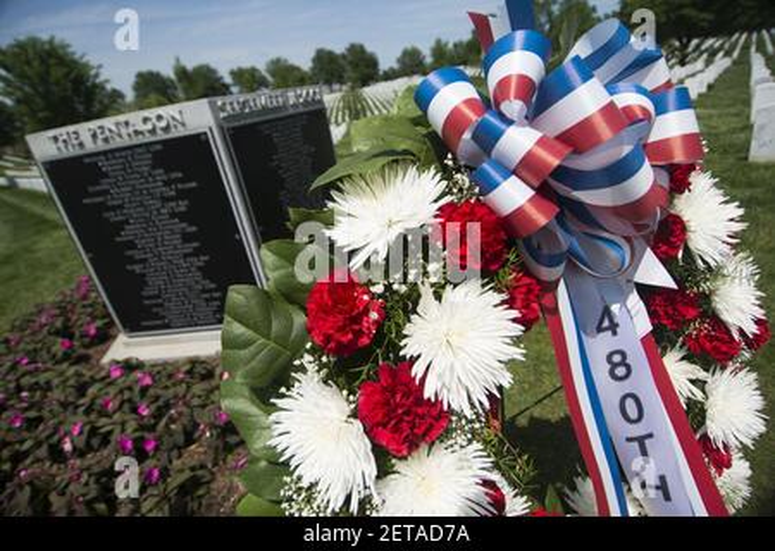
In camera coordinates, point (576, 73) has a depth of 18 inches.
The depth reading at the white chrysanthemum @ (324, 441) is 18 inches.
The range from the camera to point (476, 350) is 18 inches.
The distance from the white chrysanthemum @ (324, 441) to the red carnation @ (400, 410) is 3 inches.
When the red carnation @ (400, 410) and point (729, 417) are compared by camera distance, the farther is point (729, 417).
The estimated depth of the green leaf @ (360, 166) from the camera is 19 inches.
